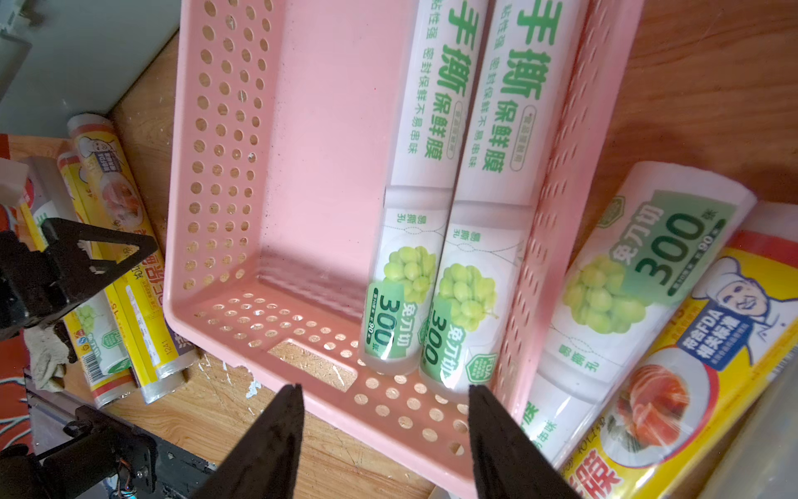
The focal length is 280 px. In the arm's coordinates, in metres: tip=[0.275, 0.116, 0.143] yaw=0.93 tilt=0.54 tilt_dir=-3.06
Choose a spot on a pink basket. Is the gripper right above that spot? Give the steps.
Pink basket: at (292, 82)
Spot straight below the gripper: (443, 324)
Error right in the picture ≈ -0.148 m
Error up in the picture ≈ 0.177 m
Picture right, in the arm's axes = (cos(yaw), sin(yaw)) = (cos(0.93), sin(0.93)) = (0.598, 0.802)
Picture up, in the arm's axes = (-sin(yaw), cos(yaw)) = (-0.802, 0.598)
Move = error right * picture right + error up * picture up = -0.148 * (0.598, 0.802) + 0.177 * (-0.802, 0.598) = (-0.230, -0.013) m
New position = tip + move = (0.275, 0.116) + (-0.230, -0.013) = (0.045, 0.103) m
Length of the move = sqrt((-0.230)^2 + (-0.013)^2) = 0.230 m
Lined up (within 0.02 m)? 0.230 >= 0.02, so no
